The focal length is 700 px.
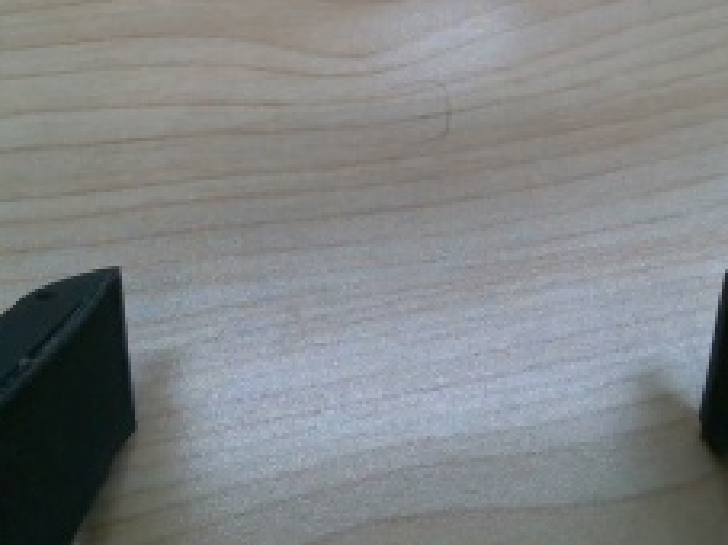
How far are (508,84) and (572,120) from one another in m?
0.01

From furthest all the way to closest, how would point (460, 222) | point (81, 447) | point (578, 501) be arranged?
1. point (460, 222)
2. point (578, 501)
3. point (81, 447)

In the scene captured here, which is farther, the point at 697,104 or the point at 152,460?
the point at 697,104

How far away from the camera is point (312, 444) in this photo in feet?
0.34

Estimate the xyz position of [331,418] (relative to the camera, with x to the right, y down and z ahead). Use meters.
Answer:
(-0.005, 0.022, 0.104)

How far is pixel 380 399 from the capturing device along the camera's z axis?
0.10 metres

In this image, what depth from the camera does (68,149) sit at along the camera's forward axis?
0.415ft

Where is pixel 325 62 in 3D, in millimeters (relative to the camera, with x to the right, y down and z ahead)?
(-8, -41, 136)

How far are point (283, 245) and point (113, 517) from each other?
49 mm

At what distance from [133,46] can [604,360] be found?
10.6 centimetres

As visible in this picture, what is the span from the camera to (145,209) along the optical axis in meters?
0.12

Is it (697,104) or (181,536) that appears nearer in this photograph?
(181,536)

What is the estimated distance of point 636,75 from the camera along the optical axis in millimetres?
134

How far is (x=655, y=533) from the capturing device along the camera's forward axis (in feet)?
0.32

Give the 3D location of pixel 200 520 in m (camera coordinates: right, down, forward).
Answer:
(-0.023, 0.035, 0.098)

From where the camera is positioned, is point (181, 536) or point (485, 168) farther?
point (485, 168)

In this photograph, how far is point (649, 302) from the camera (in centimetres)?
11.3

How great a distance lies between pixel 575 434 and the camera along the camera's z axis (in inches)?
4.06

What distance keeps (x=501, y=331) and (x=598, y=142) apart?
4.2 cm

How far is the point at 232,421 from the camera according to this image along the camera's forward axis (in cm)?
10.4

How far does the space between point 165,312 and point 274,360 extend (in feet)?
0.07

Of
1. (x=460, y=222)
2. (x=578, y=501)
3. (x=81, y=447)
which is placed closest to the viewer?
(x=81, y=447)

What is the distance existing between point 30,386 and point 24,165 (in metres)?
0.07
